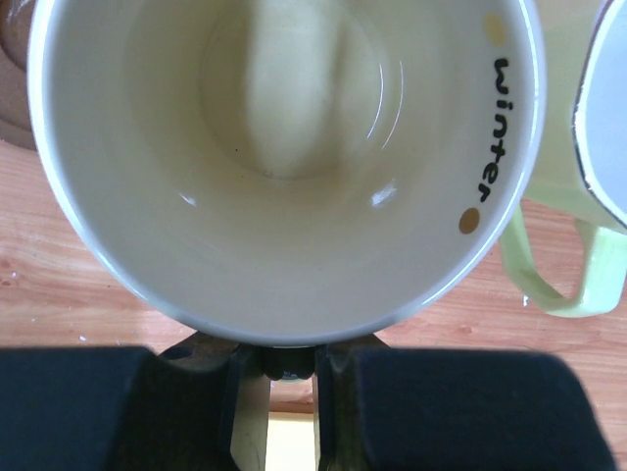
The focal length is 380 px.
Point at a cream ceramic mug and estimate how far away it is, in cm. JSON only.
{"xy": [277, 166], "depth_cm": 15.9}
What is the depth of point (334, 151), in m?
0.158
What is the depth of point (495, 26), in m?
0.076
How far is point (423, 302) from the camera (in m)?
0.078
